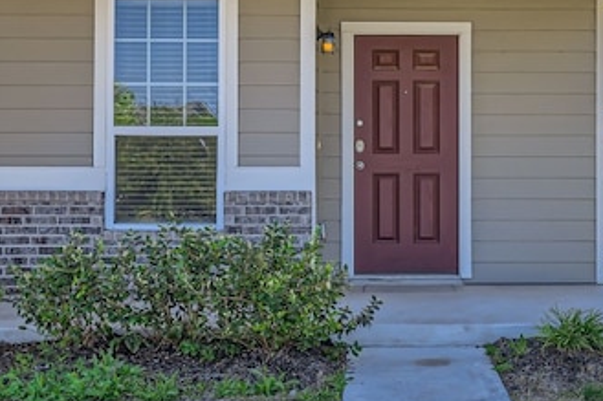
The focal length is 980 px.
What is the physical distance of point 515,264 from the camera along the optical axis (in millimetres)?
7554

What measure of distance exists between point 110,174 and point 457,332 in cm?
261

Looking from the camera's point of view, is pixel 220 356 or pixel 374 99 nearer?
pixel 220 356

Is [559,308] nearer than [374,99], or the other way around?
[559,308]

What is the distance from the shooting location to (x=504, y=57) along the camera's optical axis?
7.48 m

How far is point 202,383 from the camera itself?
5.26 metres

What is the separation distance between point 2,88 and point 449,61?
3303 millimetres

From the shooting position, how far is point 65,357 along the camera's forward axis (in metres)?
5.66

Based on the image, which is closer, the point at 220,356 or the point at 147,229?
the point at 220,356

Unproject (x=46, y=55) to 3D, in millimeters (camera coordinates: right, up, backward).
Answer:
(-1756, 1007, -6914)

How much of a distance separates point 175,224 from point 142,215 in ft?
3.19

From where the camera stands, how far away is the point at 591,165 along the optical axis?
7457mm

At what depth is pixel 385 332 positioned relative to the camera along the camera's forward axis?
19.8 ft

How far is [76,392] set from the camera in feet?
16.7

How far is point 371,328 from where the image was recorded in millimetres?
6064

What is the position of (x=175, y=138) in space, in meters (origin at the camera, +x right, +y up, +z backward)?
(-0.86, 0.43, -6.79)

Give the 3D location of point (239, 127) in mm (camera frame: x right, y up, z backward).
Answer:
(-419, 499, -6683)

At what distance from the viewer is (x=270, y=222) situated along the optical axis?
21.6 feet

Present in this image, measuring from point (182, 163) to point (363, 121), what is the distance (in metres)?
1.62

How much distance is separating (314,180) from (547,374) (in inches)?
82.9

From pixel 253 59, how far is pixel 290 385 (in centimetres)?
244
